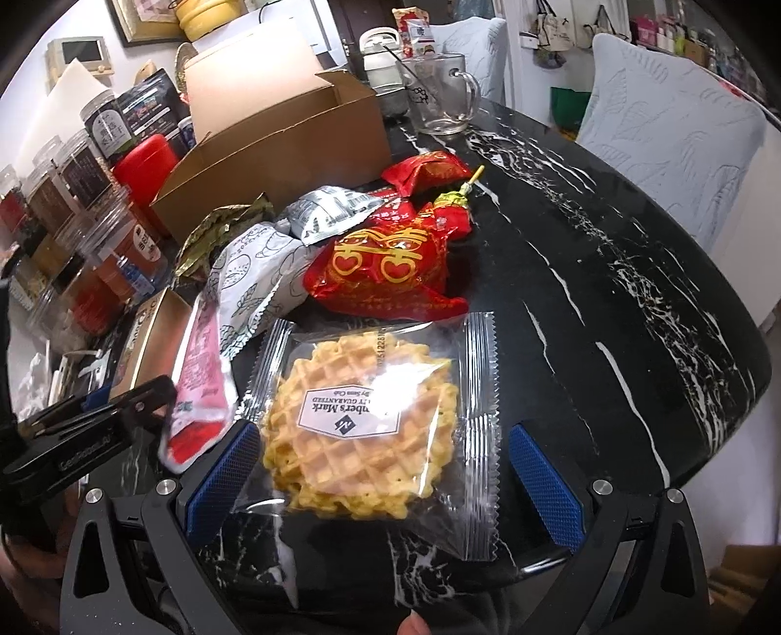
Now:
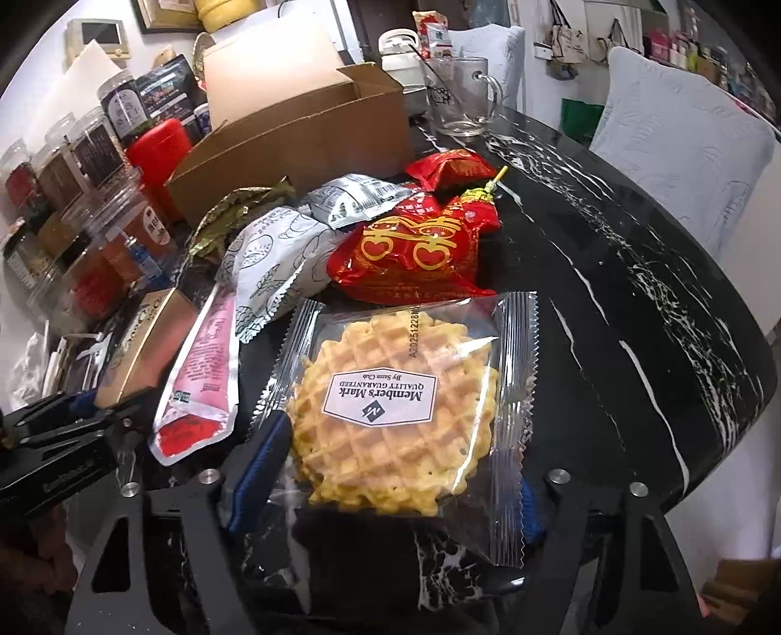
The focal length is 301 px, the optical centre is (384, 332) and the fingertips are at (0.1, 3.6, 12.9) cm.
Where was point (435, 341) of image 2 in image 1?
[399, 360]
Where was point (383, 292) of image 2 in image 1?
[357, 304]
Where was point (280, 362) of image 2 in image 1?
[254, 379]
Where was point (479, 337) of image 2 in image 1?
[440, 357]
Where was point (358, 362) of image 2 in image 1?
[329, 379]
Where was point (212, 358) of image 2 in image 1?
[206, 365]
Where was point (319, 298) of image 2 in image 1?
[297, 313]
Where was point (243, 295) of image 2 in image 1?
[226, 314]
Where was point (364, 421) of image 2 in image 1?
[337, 434]
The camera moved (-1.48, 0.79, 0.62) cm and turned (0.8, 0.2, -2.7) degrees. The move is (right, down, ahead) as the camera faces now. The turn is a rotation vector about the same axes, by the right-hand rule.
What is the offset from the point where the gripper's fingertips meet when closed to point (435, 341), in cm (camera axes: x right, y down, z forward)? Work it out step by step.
Same point in image 1: (399, 360)
Lens distortion: small
Corrected for the turn = (399, 360) rotated by (-0.8, -0.2, 2.7) degrees = (397, 365)
Disparity in x = 397 - 435 = -38 px
Pixels from centre = 397 - 384 = 13 px
Depth = (focal length × move right - pixels from centre × move ahead) / disparity = (301 × (-1.48) - 13 × 0.62) / (-38) = (-445.48 - 8.06) / (-38) = -453.54 / (-38) = 11.9 cm
Right of the camera = (x - centre x) × depth / focal length = (435 - 384) × 11.9 / 301 = 2.0 cm
Down from the camera = (y - centre y) × depth / focal length = (341 - 332) × 11.9 / 301 = 0.4 cm
Offset = (right, down, depth) - fingertips = (2.0, 0.4, 11.9) - (0.1, 3.6, 12.9) = (1.9, -3.2, -1.0) cm
Between the fingers? no
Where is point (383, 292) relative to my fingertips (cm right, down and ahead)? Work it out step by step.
Same point in image 1: (357, 304)
Lens distortion: small
Corrected for the turn = (357, 304) rotated by (-0.8, -0.2, 2.7) degrees = (357, 307)
Disparity in x = 357 - 383 = -26 px
Pixels from centre = 357 - 384 = -27 px
Depth = (focal length × move right - pixels from centre × move ahead) / disparity = (301 × (-1.48) - (-27) × 0.62) / (-26) = (-445.48 - (-16.74)) / (-26) = -428.74 / (-26) = 16.5 cm
Right of the camera = (x - centre x) × depth / focal length = (383 - 384) × 16.5 / 301 = -0.1 cm
Down from the camera = (y - centre y) × depth / focal length = (292 - 332) × 16.5 / 301 = -2.2 cm
Offset = (right, down, depth) - fingertips = (-0.1, -2.2, 16.5) - (0.1, 3.6, 12.9) = (-0.2, -5.8, 3.6) cm
Between the fingers? no
